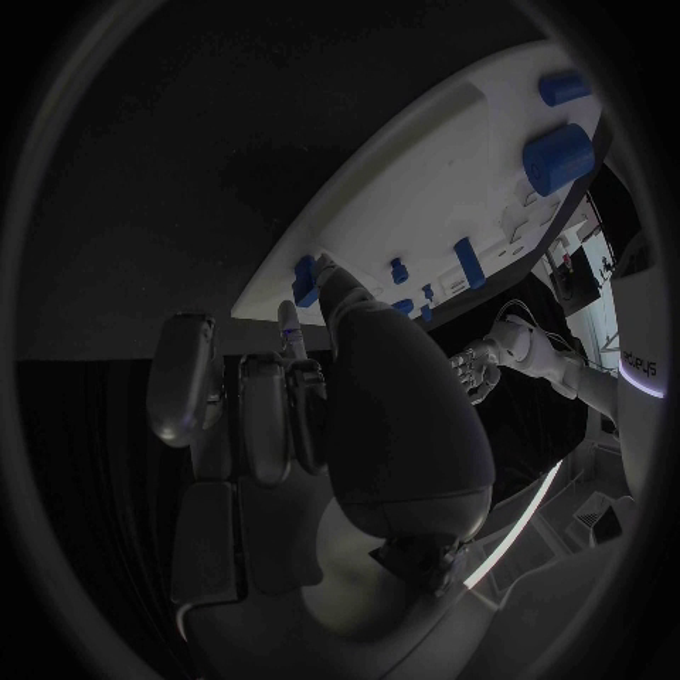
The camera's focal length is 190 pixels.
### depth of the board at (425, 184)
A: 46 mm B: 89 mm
B: 89 mm

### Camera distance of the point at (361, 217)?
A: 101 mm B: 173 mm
A: 101 mm

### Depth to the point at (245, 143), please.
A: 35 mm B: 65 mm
B: 65 mm

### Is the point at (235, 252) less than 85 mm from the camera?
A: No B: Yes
A: No

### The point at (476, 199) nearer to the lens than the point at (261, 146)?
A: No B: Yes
A: No

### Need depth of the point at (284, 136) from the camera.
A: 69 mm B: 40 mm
A: 69 mm

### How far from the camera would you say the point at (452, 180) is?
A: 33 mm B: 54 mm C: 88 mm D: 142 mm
C: 88 mm

